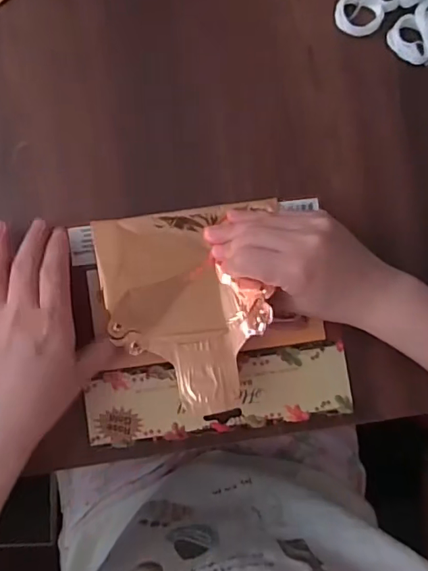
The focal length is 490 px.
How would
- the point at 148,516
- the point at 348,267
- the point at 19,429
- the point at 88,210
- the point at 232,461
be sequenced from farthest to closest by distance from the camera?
1. the point at 232,461
2. the point at 148,516
3. the point at 88,210
4. the point at 348,267
5. the point at 19,429

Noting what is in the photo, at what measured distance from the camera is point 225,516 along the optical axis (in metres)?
0.426

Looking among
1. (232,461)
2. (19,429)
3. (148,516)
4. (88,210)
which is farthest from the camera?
(232,461)

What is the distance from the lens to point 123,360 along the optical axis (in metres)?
0.336

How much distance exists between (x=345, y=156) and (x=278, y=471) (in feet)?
1.034

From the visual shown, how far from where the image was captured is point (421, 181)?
0.387m

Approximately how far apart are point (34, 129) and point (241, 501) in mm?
360

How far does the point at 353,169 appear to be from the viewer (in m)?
0.383

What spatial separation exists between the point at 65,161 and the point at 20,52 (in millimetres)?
87

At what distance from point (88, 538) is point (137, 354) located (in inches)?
10.36

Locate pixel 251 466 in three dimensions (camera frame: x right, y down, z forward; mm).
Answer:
(39, 187, 509)

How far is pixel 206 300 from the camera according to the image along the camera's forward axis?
34.6 centimetres

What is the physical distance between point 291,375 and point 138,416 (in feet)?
0.380

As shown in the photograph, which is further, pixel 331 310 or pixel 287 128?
pixel 287 128

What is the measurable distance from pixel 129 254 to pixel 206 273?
0.056m

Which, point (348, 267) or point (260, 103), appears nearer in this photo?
point (348, 267)

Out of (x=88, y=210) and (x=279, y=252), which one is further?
(x=88, y=210)

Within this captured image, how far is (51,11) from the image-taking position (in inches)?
14.43

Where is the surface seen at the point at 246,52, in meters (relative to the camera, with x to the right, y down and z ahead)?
(0.025, -0.177, 0.377)

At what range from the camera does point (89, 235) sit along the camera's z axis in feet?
1.166

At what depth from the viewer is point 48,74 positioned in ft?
1.194

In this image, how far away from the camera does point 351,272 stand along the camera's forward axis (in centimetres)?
32.3

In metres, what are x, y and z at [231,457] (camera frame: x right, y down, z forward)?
(0.019, 0.189, 0.538)
